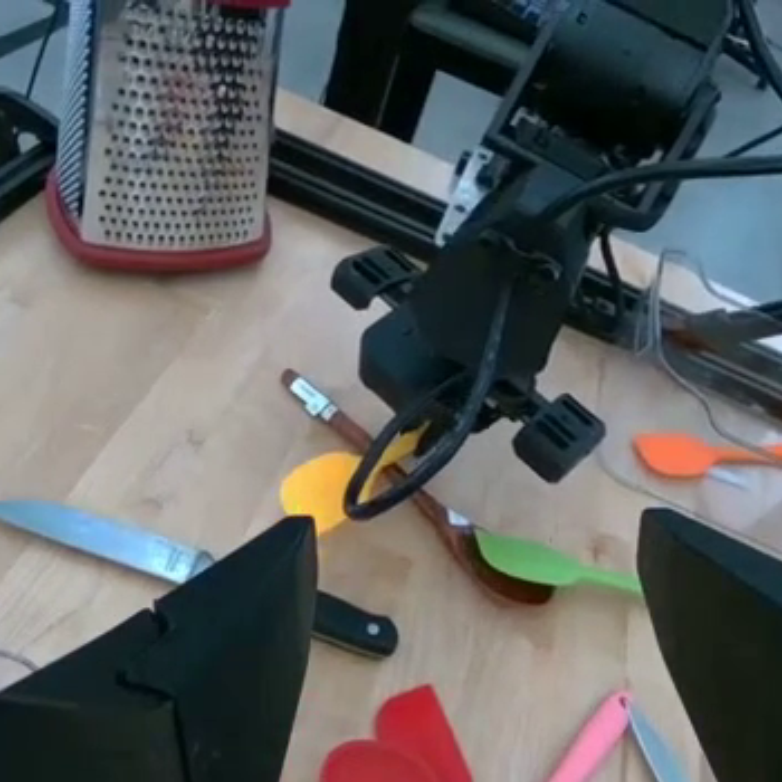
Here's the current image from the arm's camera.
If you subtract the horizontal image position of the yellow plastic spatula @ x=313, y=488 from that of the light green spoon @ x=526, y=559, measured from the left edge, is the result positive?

yes

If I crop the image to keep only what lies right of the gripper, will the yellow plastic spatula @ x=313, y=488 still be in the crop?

no

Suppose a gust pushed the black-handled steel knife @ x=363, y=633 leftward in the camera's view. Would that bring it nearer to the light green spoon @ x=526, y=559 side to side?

no

